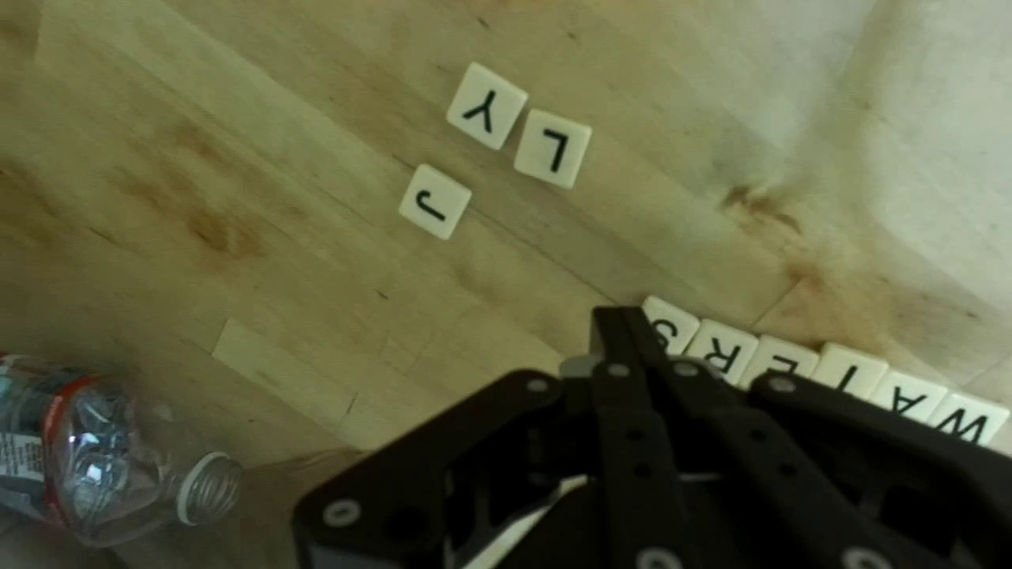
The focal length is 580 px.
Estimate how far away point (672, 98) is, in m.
0.161
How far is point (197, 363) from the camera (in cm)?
24.1
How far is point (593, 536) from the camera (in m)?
0.082
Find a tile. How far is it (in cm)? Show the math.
Position in the image: (556, 137)
Edge pixels: (521, 138), (582, 159)
Size in pixels = √((582 - 521)² + (159 - 138)²) = 65 px
Actual size ≈ 1.9 cm
Distance from the camera = focal length · actual size / size in pixels = 580 · 1.9 / 65 = 17.0 cm
